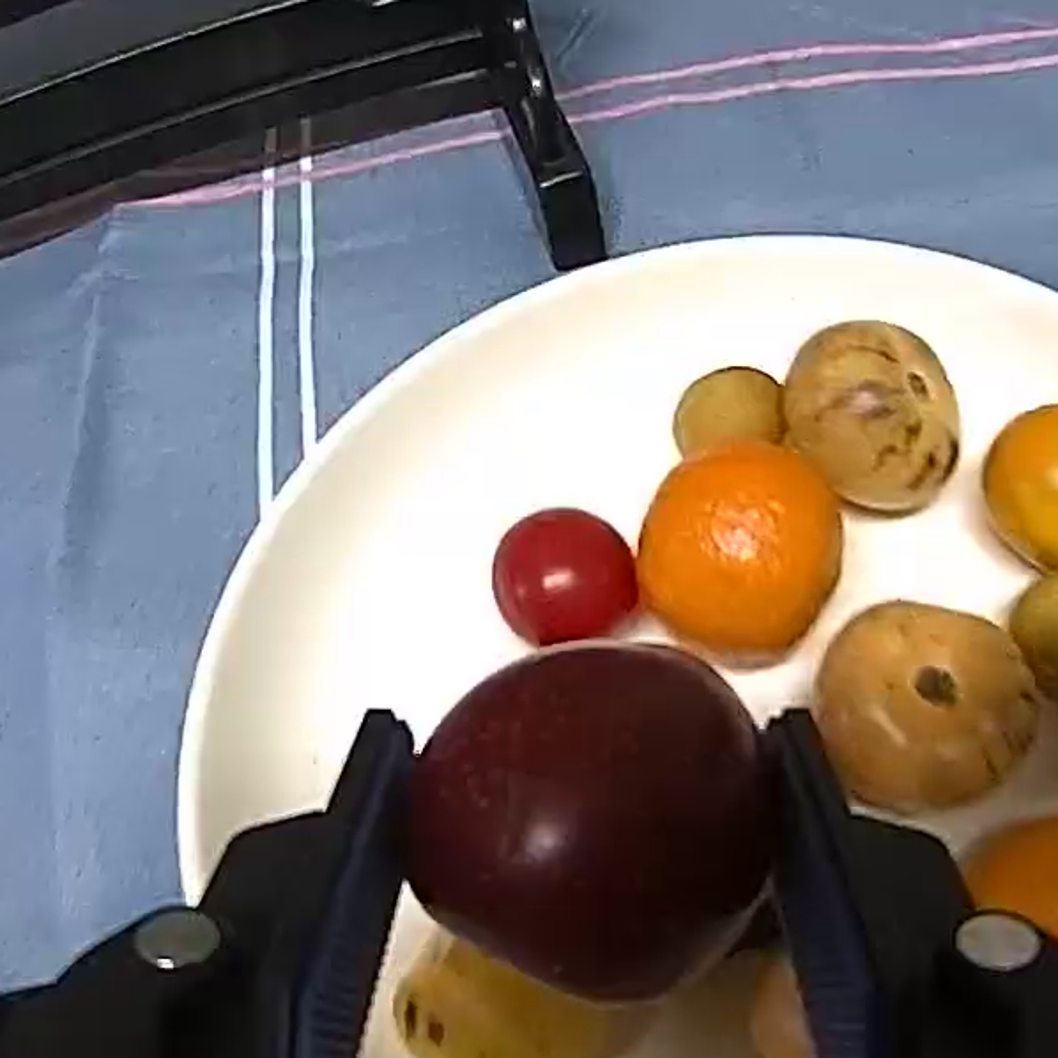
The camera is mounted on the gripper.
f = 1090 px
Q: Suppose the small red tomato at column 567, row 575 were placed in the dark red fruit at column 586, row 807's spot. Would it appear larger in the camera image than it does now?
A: yes
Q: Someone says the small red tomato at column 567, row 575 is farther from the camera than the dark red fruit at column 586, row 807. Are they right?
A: yes
